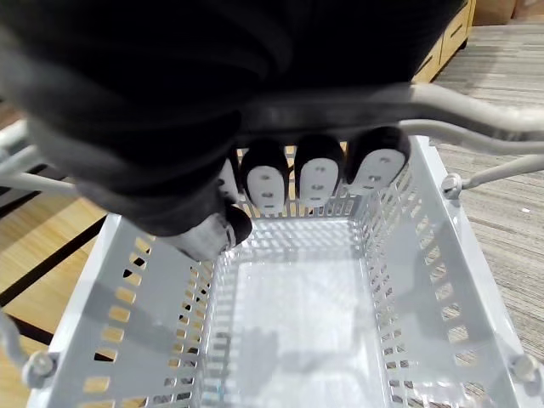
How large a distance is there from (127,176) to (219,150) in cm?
2.1

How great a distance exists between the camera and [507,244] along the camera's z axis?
68.3cm

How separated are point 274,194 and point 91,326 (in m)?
0.149

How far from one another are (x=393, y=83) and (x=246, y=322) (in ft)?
1.092

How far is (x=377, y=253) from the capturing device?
310mm

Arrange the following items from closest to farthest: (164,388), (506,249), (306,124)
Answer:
1. (306,124)
2. (164,388)
3. (506,249)

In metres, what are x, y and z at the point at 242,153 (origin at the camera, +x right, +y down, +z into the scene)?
(-0.010, -0.027, 0.114)

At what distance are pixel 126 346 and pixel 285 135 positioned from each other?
19.3 cm

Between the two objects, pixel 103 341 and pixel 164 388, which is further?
pixel 164 388

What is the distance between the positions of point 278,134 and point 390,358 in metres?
0.290

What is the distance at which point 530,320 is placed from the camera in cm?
56.4

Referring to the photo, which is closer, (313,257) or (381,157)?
(381,157)

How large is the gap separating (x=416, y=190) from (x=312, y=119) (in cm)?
17.5

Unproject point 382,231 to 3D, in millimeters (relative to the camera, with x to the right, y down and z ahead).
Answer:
(134, 20, 294)

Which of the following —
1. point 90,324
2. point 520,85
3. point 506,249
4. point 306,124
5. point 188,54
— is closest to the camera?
point 188,54

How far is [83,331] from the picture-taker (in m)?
0.149

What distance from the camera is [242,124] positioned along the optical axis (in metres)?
0.071

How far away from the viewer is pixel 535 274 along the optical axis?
620 millimetres

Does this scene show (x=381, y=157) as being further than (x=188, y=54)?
Yes

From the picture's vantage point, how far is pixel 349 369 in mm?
295

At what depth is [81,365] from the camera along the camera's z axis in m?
0.142

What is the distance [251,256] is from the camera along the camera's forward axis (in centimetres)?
39.5

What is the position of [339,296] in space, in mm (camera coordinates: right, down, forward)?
(100, 110, 344)
